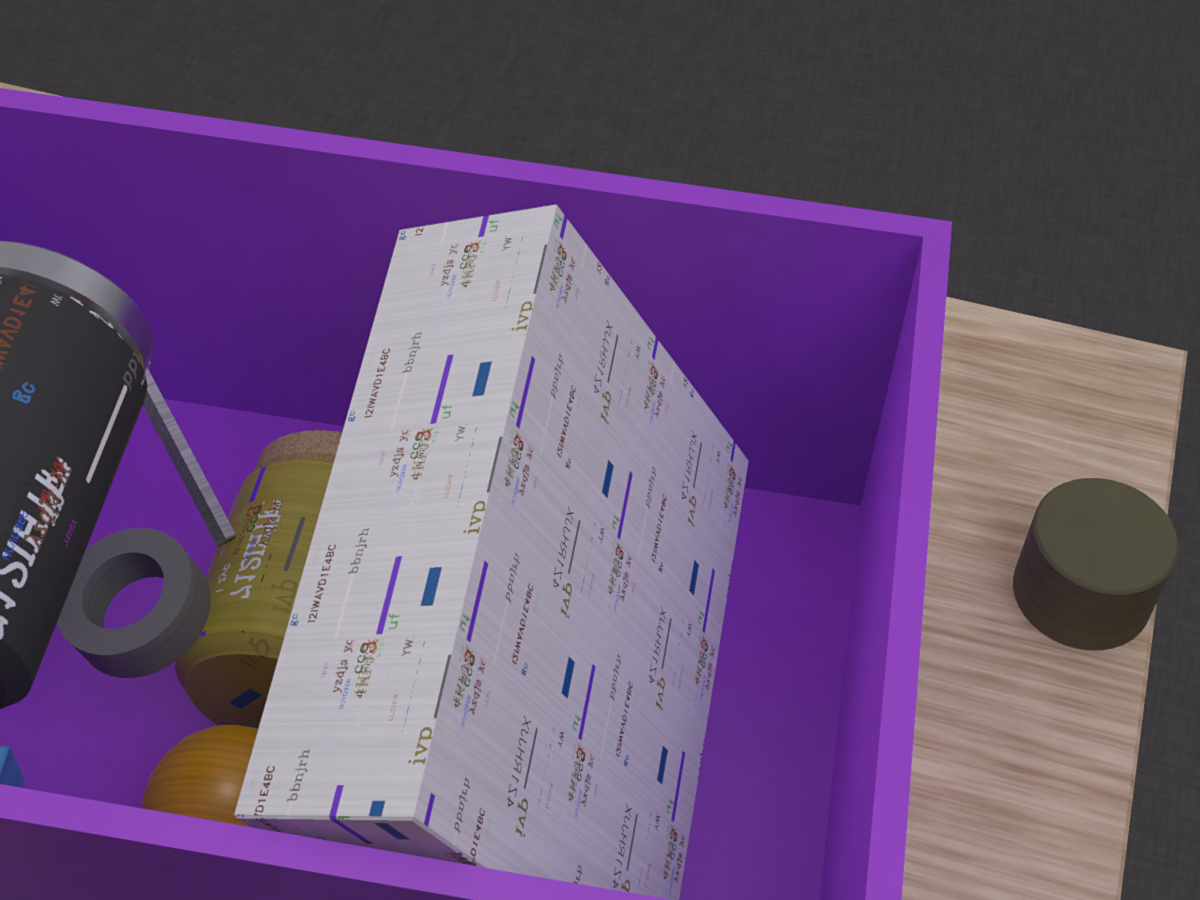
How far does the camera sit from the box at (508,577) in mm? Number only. 562
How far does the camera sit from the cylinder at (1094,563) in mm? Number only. 759
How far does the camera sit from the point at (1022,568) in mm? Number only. 788
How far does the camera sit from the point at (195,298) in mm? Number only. 793
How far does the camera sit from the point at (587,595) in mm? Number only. 606
